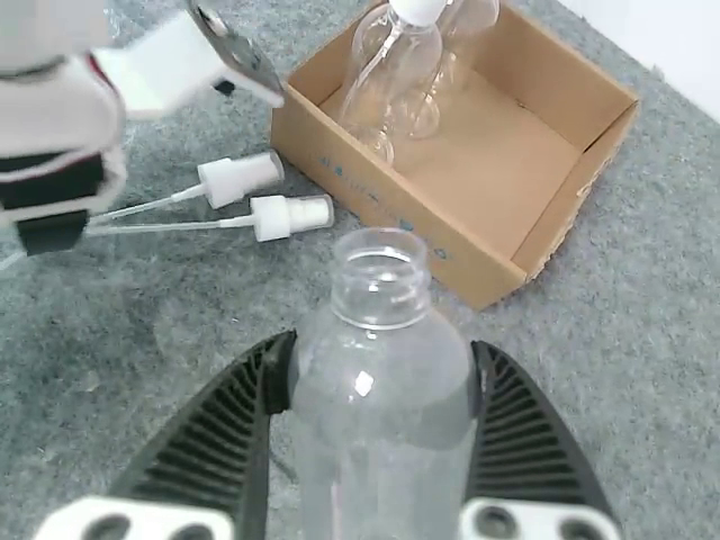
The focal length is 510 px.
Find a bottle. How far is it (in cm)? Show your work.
Location: (384, 377)
Edge pixels: (289, 384), (477, 384)
Size in the image = 477 - 289 = 188 px
Actual size ≈ 4.6 cm
Depth = focal length × actual size / size in the image = 510 × 4.6 / 188 = 12.5 cm
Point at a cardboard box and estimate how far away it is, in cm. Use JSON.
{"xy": [493, 190], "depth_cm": 32.8}
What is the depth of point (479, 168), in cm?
33.2
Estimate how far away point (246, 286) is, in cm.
26.2
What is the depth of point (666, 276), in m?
0.332
